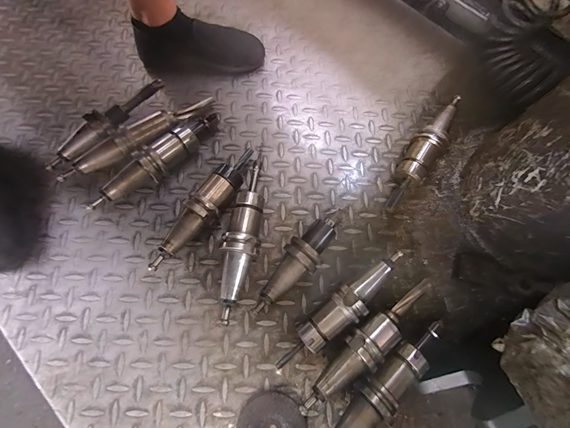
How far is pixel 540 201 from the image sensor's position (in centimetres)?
34.4

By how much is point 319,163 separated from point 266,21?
14.44 inches

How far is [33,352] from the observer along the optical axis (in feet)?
1.280

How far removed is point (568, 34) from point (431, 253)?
1.585ft

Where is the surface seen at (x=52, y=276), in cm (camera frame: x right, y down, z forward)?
(-36.3, 9.8, 42.4)

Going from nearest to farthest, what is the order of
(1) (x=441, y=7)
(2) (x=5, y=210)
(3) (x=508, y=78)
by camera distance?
(2) (x=5, y=210), (3) (x=508, y=78), (1) (x=441, y=7)

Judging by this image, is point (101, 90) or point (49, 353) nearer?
point (49, 353)

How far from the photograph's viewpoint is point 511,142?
0.388m

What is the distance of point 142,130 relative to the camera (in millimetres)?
451

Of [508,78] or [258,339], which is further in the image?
[508,78]

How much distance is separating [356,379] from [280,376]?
0.109m

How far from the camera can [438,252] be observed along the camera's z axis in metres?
0.463

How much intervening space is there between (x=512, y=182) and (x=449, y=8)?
0.486m

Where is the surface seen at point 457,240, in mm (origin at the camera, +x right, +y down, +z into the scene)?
(300, 46, 470)

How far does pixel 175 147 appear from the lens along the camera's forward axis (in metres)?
0.449

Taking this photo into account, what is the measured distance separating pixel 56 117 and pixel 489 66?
850 mm

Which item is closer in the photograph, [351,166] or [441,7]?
[351,166]

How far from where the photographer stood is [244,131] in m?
0.511

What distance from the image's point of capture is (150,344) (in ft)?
1.312

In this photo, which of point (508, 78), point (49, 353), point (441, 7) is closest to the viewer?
point (49, 353)

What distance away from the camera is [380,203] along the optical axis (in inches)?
19.01

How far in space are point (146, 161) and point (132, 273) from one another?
0.177 meters

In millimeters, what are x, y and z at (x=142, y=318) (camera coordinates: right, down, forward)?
(-215, 158, 409)
